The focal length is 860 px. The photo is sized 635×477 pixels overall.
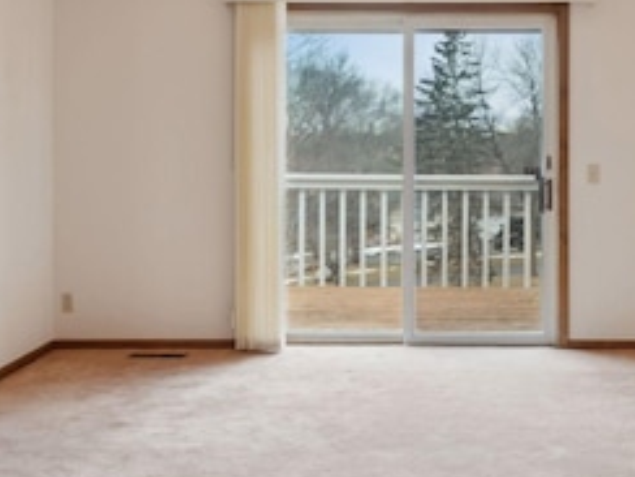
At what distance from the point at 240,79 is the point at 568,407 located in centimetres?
247

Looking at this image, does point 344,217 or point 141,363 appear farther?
point 344,217

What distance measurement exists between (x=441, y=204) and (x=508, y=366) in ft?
3.58

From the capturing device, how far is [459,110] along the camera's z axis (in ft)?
16.2

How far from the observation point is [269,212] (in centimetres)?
488

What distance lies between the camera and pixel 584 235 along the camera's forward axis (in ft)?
15.8

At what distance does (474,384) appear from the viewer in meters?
4.23

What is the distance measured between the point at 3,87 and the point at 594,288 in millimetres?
3346

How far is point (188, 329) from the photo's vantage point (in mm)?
5129

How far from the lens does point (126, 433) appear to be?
144 inches

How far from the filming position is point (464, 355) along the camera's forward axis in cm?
477

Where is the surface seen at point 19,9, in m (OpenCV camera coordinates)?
(-1.55, -1.22, 4.65)

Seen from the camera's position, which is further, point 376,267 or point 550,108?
point 376,267

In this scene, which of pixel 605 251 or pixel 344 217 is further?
pixel 344 217

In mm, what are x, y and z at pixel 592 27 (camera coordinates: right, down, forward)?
(1562, -1197, 4677)

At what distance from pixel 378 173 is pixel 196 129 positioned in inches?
43.7

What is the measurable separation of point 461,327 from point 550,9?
192 centimetres

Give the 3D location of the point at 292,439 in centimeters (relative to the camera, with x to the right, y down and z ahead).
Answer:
(-8, 78, 355)

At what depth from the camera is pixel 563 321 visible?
4866mm

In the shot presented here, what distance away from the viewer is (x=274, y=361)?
4793mm

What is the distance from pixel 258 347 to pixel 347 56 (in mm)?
1755
